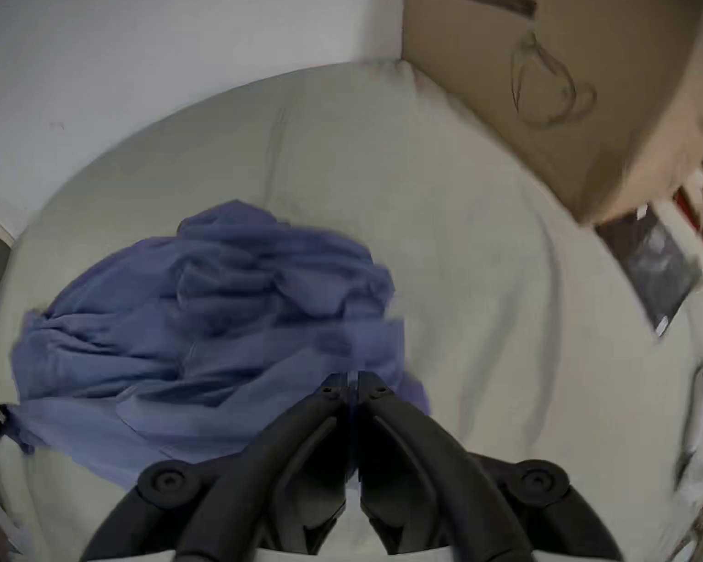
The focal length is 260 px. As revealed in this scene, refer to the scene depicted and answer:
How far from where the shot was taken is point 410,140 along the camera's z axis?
0.28 metres

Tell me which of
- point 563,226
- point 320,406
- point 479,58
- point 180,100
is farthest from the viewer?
point 180,100

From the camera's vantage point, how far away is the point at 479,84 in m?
0.29

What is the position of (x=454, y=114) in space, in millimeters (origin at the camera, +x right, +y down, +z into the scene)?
(150, -240, 307)

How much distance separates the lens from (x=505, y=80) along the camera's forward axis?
243 mm

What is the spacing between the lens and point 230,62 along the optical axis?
394 millimetres

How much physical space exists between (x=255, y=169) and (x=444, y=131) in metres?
0.24

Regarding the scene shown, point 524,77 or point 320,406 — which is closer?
point 320,406

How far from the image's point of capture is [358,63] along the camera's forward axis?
42.3 centimetres

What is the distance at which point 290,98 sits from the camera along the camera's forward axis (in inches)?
14.02

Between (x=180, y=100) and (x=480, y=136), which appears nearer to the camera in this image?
(x=480, y=136)

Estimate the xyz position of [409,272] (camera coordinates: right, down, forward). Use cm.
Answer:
(4.5, -0.7, 20.0)

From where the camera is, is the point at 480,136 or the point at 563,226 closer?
the point at 563,226

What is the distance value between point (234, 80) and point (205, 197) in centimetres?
41.1

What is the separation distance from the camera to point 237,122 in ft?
1.10

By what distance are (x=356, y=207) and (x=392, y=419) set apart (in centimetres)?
19.5

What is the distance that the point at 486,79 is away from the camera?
27.5 cm

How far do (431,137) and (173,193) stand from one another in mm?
337

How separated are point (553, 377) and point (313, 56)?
2.291 feet

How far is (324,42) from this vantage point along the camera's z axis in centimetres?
42.0

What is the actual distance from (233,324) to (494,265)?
0.683 feet

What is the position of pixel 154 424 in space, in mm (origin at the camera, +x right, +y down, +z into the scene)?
(-134, 100, 127)

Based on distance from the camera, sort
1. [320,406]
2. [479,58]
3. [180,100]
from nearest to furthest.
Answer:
[320,406]
[479,58]
[180,100]
